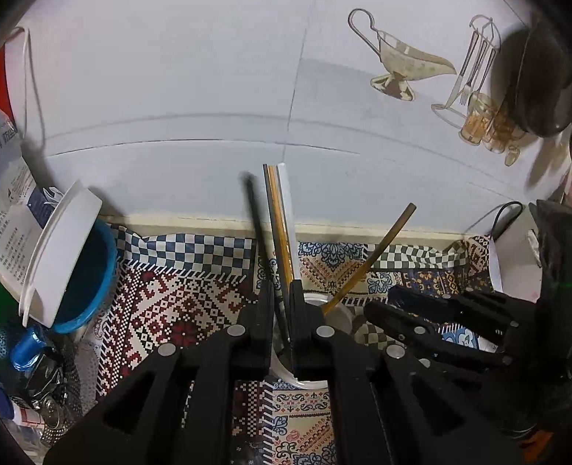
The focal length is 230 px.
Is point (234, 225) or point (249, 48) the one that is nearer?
point (249, 48)

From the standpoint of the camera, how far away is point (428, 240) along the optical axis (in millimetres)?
369

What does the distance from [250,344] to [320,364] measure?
0.088 feet

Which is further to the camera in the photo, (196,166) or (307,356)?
(196,166)

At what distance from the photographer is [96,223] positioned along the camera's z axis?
0.252 meters

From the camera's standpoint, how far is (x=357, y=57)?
0.498 feet

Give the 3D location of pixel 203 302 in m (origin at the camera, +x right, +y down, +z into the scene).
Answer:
(-0.109, 0.093, 0.277)

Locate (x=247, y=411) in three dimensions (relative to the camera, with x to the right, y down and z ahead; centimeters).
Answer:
(-4.5, 20.8, 20.0)

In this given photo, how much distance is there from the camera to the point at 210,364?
6.1cm

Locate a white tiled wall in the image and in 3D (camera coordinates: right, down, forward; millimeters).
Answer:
(173,85), at (-106, -138, 161)

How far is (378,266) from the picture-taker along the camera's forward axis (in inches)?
13.96

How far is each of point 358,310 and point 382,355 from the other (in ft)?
0.844

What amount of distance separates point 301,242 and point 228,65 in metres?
0.253

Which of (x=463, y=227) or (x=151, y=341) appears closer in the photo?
(x=151, y=341)

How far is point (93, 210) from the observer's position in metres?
0.176

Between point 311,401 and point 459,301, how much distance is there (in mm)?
203

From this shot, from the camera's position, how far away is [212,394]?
49 millimetres

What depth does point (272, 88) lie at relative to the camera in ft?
0.584
